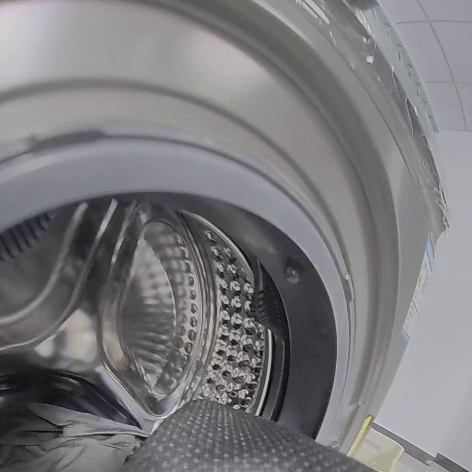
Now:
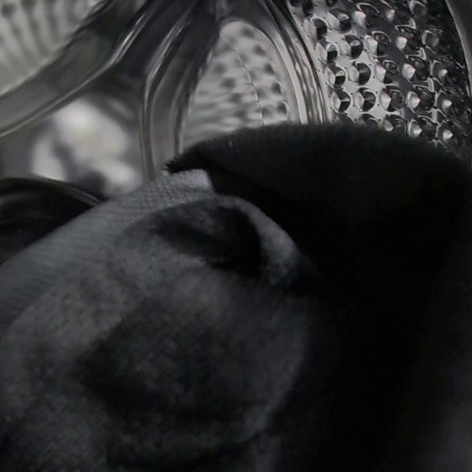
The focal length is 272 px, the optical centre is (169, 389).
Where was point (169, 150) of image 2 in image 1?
[112, 342]
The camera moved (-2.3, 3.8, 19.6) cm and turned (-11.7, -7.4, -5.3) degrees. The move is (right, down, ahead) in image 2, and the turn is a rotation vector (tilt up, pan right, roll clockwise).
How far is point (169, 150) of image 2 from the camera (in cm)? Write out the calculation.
Match in image 1: (112, 342)
Lens distortion: too large to triangulate
Depth by eye ≈ 16.9 cm
